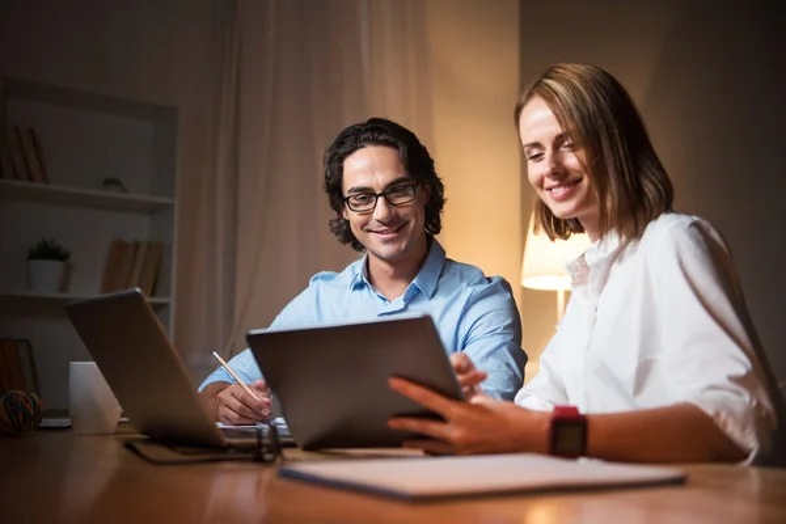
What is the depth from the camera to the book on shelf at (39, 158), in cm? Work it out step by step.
Edges: (31, 126), (47, 183)
True size parallel to the image plane ≈ 23.3 cm
Size in pixels = √((47 − 31)² + (183 − 126)²) = 59 px
Focal length ≈ 840 px
Depth = focal length × true size ÷ size in pixels = 840 × 23.3 ÷ 59 = 331.7 cm
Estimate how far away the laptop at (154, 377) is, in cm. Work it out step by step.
Edges: (101, 294), (186, 444)
True size parallel to the image plane ≈ 24.4 cm
Size in pixels = √((186 − 101)² + (444 − 294)²) = 172 px
Depth = focal length × true size ÷ size in pixels = 840 × 24.4 ÷ 172 = 119.2 cm
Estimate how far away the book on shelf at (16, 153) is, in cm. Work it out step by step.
Edges: (10, 127), (23, 180)
True size parallel to the image plane ≈ 21.1 cm
Size in pixels = √((23 − 10)² + (180 − 127)²) = 55 px
Depth = focal length × true size ÷ size in pixels = 840 × 21.1 ÷ 55 = 322.3 cm
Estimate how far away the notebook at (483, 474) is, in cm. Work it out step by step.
Edges: (306, 482), (675, 469)
True size parallel to the image plane ≈ 30.4 cm
Size in pixels = √((675 − 306)² + (482 − 469)²) = 369 px
Depth = focal length × true size ÷ size in pixels = 840 × 30.4 ÷ 369 = 69.2 cm
